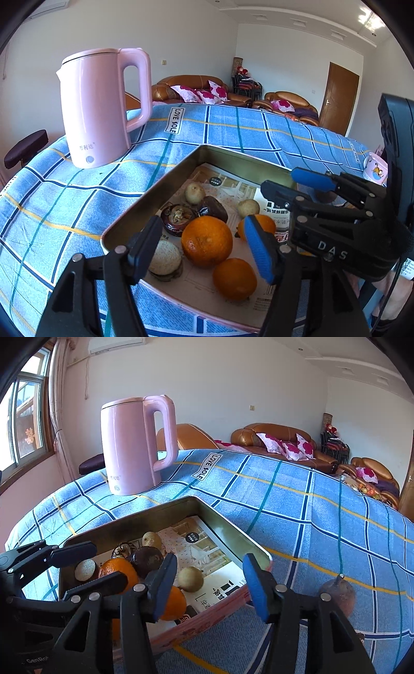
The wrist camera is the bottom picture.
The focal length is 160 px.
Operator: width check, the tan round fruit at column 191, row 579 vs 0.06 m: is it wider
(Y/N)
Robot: N
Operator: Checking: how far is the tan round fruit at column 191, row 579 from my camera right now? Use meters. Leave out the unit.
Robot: 0.14
